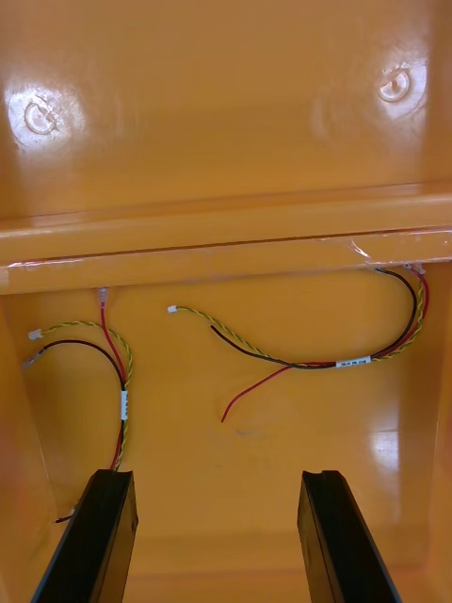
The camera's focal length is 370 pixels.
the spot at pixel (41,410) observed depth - 273 millimeters
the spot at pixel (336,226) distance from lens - 172 millimeters
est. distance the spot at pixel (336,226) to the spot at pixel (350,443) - 183 millimeters
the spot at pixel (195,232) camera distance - 174 millimeters
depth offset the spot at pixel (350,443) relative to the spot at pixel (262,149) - 56 millimeters
